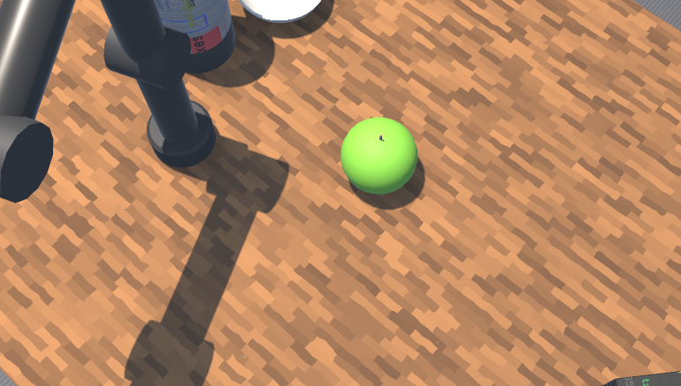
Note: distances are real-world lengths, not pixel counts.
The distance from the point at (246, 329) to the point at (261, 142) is 209 millimetres.
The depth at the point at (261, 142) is 852 millimetres.
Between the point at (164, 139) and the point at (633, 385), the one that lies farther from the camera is the point at (164, 139).
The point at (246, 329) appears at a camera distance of 770 millimetres.
